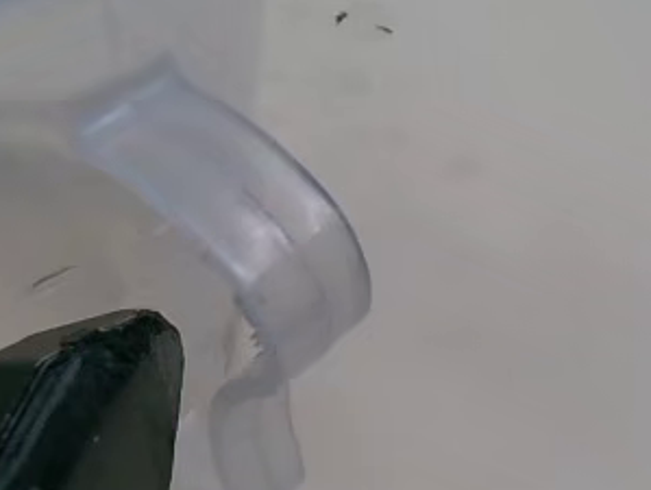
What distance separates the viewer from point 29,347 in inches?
3.16

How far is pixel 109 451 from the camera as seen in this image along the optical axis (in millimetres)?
73

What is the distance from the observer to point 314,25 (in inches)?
8.26

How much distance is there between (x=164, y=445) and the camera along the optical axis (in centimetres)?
9.3

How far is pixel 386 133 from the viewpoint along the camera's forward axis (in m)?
0.19

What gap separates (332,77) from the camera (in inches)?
7.92

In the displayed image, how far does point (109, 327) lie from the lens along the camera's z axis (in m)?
0.09
